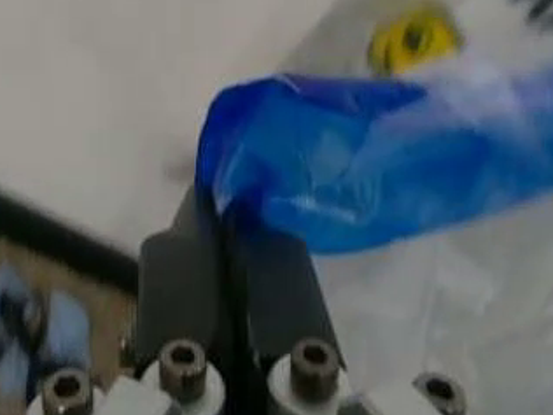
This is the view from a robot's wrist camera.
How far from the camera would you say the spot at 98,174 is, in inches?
Approximately 21.3 inches.
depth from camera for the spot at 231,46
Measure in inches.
Its depth is about 18.5 inches.
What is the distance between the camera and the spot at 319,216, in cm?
I'd estimate 13.2 centimeters.
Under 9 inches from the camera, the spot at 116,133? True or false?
false
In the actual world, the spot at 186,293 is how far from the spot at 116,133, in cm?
I get 43.3 centimeters.
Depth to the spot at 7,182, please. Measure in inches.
I'd say 21.0 inches.
